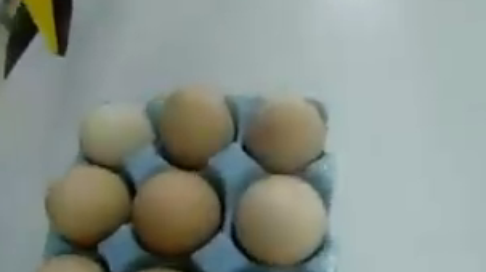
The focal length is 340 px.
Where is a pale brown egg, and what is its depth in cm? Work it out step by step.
Position in the image: (178, 212)
Endpoints: (176, 170), (176, 255)
Size in the image = 255 - 170 = 85 px
True size ~ 3.6 cm
Depth = focal length * true size / size in the image = 340 * 3.6 / 85 = 14.4 cm
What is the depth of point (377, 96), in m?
0.224
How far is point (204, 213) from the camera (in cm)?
13.8
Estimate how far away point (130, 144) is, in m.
0.168
